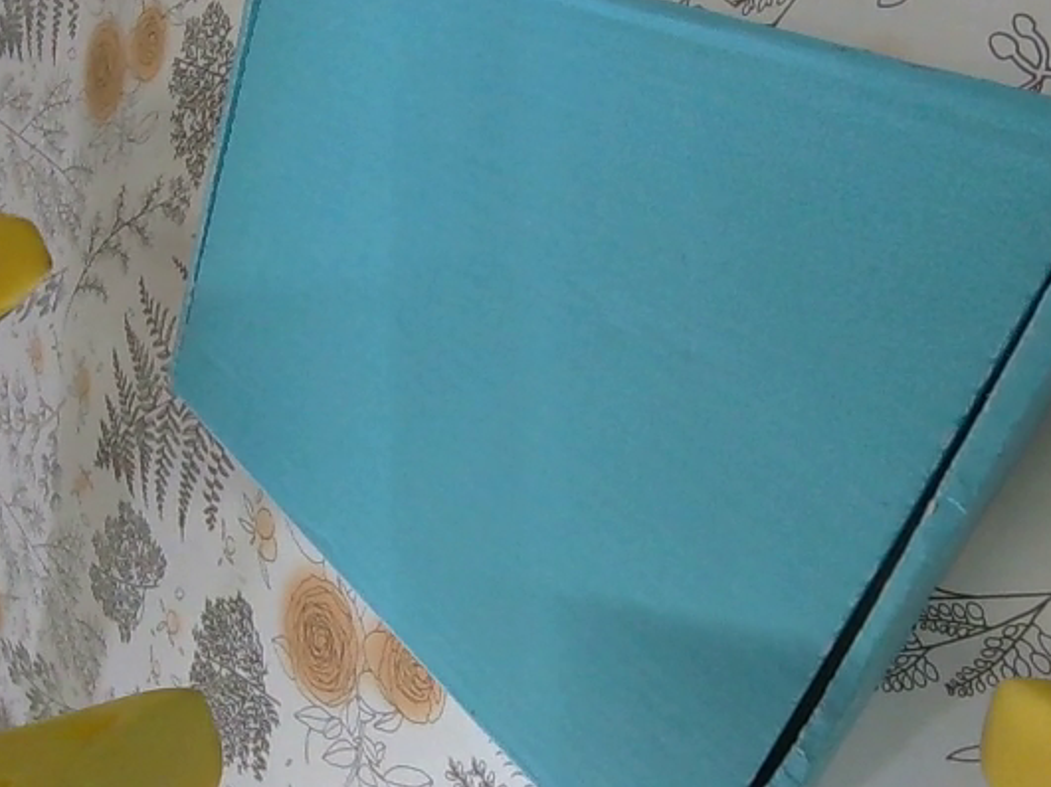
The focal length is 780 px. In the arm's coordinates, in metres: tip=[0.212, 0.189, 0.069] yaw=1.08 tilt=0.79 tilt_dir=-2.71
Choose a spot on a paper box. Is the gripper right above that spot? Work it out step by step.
Paper box: pixel (628, 406)
Spot straight below the gripper: (718, 663)
Gap right in the image: about -0.014 m
Gap up in the image: about 0.039 m
Image right, in the arm's axes = (cos(yaw), sin(yaw)) = (cos(1.08), sin(1.08)) = (0.471, 0.882)
Image up, in the arm's axes = (-sin(yaw), cos(yaw)) = (-0.882, 0.471)
Move = gap right * image right + gap up * image up = -0.014 * (0.471, 0.882) + 0.039 * (-0.882, 0.471) = (-0.041, 0.006) m
Target = tip + move = (0.212, 0.189) + (-0.041, 0.006) = (0.171, 0.195) m
Length of the move = sqrt((-0.041)^2 + 0.006^2) = 0.041 m
Lined up (within 0.02 m)? 0.041 >= 0.02, so no
